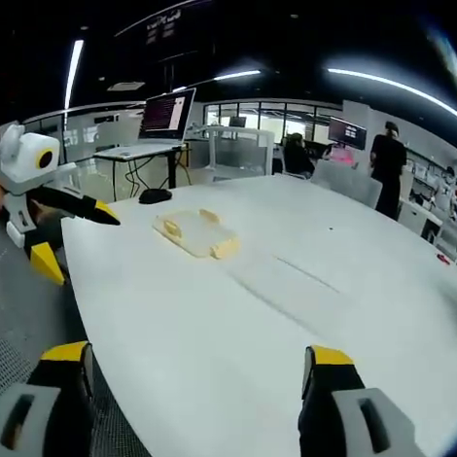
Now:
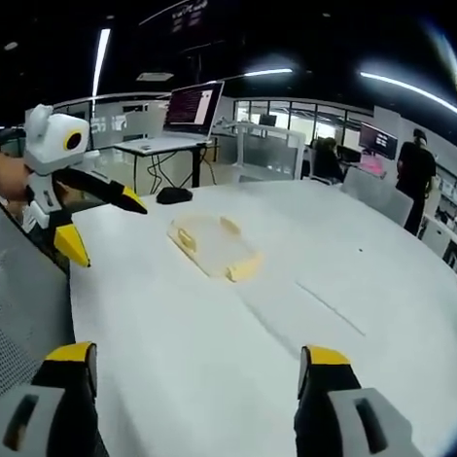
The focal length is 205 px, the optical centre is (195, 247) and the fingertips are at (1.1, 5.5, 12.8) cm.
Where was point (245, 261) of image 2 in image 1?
[227, 242]
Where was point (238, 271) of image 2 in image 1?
[221, 250]
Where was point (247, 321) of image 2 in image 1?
[234, 288]
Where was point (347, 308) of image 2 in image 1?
[325, 274]
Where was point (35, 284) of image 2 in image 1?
[27, 288]
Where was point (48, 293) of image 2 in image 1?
[41, 294]
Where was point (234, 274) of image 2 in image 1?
[218, 253]
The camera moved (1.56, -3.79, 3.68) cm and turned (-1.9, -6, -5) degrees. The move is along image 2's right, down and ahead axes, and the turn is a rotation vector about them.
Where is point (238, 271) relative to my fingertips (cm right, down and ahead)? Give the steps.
In image 1: (221, 250)
Lens distortion: small
Corrected for the turn = (221, 250) rotated by (1.9, 6, 5) degrees = (243, 246)
Shift in y = 246 - 271 = -25 px
Pixels from centre = 246 - 247 = -1 px
Depth = (focal length × move down - pixels from centre × move ahead) / shift = (205 × (-3.79) - (-1) × 3.68) / (-25) = (-776.95 - (-3.68)) / (-25) = -773.27 / (-25) = 30.9 cm
Right of the camera ≈ 6.7 cm
Down from the camera ≈ 3.7 cm
Offset = (right, down, depth) - fingertips = (6.7, 3.7, 30.9) - (1.1, 5.5, 12.8) = (5.6, -1.8, 18.1) cm
Would the fingertips close on that exact spot? no
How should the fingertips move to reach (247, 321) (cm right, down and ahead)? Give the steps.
In image 1: (234, 288)
Lens distortion: too large to triangulate
Estimated depth ≈ 24.2 cm
Right of the camera ≈ 6.6 cm
Down from the camera ≈ 9.4 cm
Offset = (right, down, depth) - fingertips = (6.6, 9.4, 24.2) - (1.1, 5.5, 12.8) = (5.5, 3.9, 11.4) cm
Would the fingertips close on that exact spot? no
